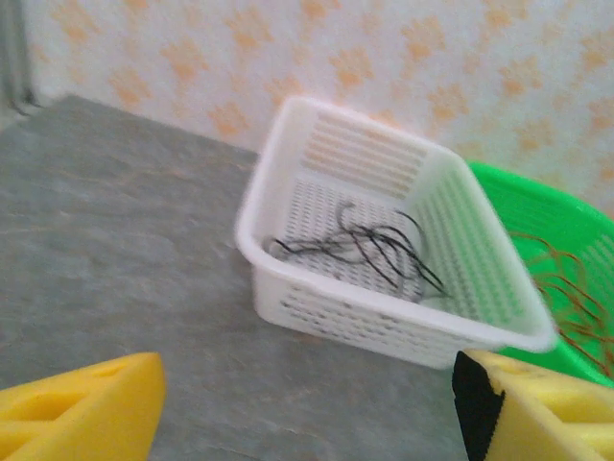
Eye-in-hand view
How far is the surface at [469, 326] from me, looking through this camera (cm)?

That's 26.7 cm.

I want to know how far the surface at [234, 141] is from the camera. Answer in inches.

It's 22.4 in away.

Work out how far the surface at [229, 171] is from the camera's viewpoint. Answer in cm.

51.2 cm.

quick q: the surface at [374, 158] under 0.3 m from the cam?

nope

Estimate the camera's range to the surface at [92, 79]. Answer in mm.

521 mm, roughly.

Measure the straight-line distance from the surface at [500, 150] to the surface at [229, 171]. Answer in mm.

Around 397 mm.

